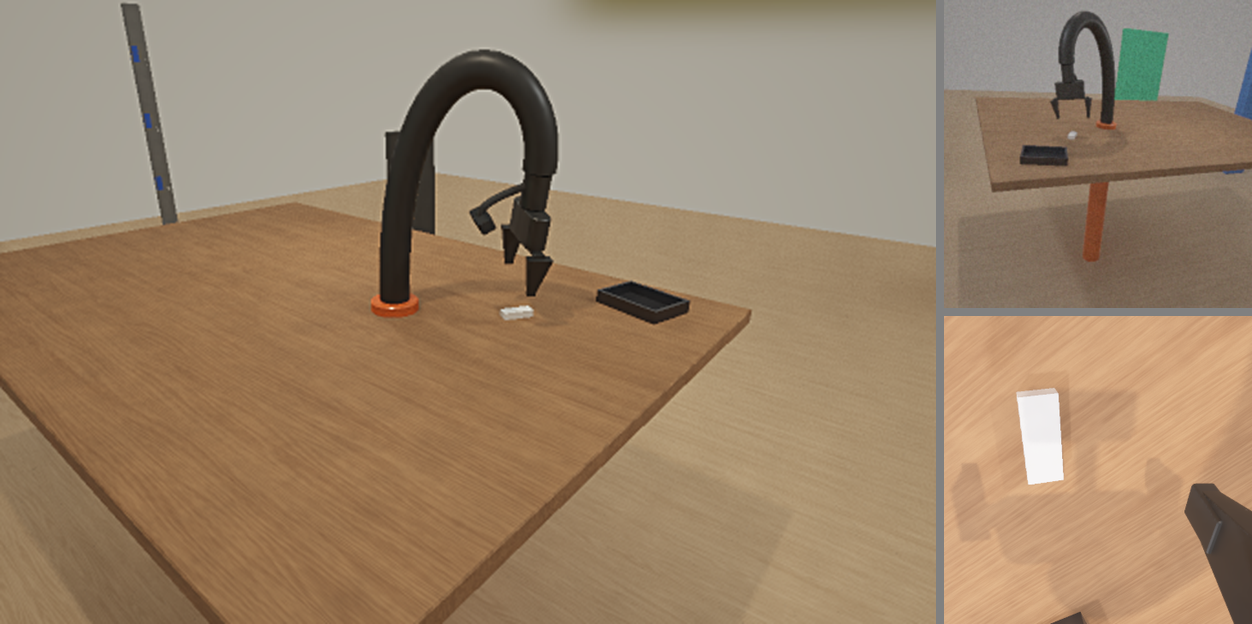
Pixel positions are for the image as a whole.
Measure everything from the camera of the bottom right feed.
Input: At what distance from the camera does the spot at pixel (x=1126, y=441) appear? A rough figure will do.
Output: That's 8 inches.
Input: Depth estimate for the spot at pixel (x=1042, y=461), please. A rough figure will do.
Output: It's roughly 7 inches from the lens.
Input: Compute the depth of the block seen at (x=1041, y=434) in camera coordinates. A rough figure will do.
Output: It's 7 inches away.
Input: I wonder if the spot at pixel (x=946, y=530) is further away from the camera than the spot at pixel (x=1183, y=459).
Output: no
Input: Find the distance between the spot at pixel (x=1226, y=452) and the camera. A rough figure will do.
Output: 9 inches from the camera.
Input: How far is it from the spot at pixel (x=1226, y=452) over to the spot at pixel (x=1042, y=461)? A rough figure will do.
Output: 6 inches
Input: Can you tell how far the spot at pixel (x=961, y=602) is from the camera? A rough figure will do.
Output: Somewhere near 9 inches.
